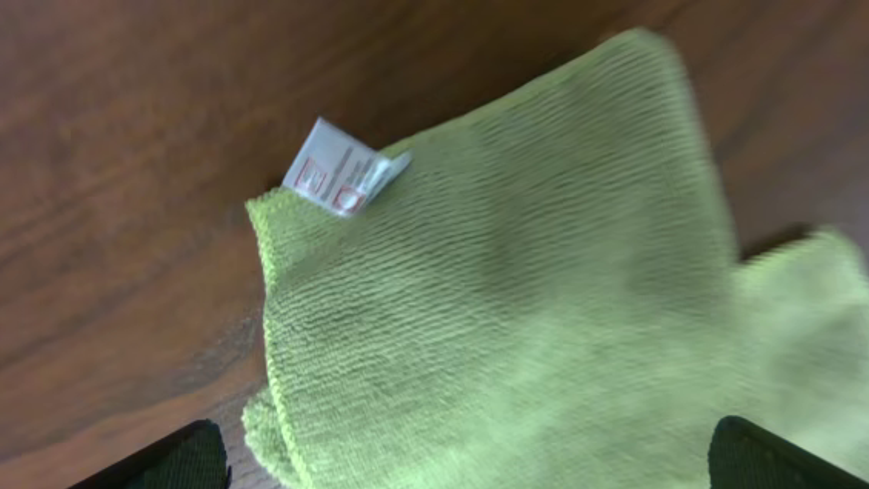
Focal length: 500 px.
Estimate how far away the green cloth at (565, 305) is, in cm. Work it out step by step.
True span ≈ 19.3 cm
Endpoints: (266, 346), (865, 266)
Span in pixels = √((865 − 266)² + (346 − 266)²) = 604 px
Depth = focal length × true span / span in pixels = 500 × 19.3 / 604 = 16.0 cm
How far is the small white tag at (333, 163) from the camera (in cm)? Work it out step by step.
True span ≈ 2.6 cm
Endpoints: (301, 147), (382, 188)
Span in pixels = √((382 − 301)² + (188 − 147)²) = 91 px
Depth = focal length × true span / span in pixels = 500 × 2.6 / 91 = 14.3 cm
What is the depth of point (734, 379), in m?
0.155
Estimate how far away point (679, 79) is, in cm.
15.8
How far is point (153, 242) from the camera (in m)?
0.158
